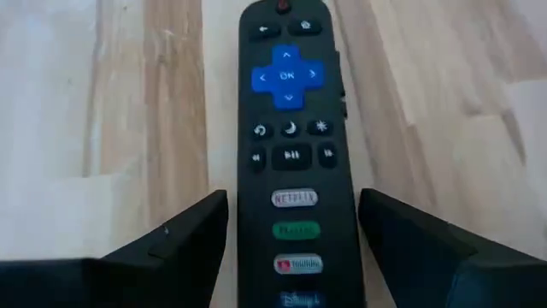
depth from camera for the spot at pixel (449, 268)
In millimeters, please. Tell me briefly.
That's 62mm.
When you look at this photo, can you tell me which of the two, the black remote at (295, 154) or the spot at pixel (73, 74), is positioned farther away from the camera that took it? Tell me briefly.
I think the spot at pixel (73, 74).
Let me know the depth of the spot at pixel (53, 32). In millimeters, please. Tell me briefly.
About 147mm.
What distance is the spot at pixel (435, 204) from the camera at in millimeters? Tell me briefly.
Around 101mm.
